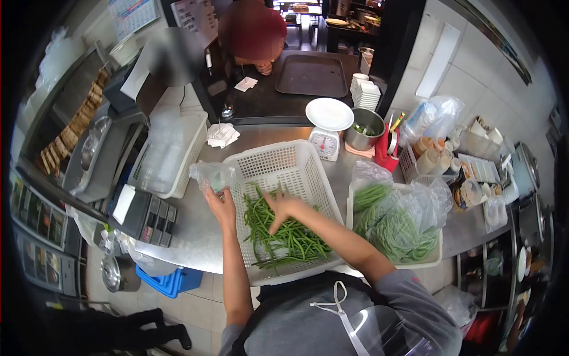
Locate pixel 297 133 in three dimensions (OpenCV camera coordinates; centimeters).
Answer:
(2.8, -19.6, 73.0)

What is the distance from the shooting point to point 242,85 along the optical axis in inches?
32.16

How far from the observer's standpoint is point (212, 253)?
0.53 m

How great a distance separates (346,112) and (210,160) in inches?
21.70

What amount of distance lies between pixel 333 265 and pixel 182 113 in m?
0.77

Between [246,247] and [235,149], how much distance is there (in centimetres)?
39.0

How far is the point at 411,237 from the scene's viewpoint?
1.306 ft

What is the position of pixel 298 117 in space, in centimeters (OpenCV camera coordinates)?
(3.3, -26.6, 72.9)

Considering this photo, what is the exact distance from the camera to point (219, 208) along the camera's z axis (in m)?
0.42

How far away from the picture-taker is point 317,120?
535mm

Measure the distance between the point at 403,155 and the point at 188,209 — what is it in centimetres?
86.6

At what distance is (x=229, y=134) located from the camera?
0.70 m

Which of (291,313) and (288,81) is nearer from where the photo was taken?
(291,313)

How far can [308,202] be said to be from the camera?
1.954ft

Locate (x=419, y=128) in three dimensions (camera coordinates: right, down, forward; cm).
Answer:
(48.9, -19.9, 54.3)

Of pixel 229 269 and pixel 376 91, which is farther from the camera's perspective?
pixel 376 91

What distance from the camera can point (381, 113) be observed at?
0.64m

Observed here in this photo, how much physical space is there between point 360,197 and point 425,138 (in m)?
0.33

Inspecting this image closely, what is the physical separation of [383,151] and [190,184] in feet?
2.47

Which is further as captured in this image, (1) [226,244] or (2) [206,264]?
(2) [206,264]

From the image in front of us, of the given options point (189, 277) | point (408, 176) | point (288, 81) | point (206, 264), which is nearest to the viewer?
point (206, 264)

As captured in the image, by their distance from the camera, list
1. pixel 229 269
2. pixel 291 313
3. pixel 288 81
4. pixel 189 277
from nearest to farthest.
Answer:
pixel 291 313 → pixel 229 269 → pixel 288 81 → pixel 189 277

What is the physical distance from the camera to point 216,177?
516mm
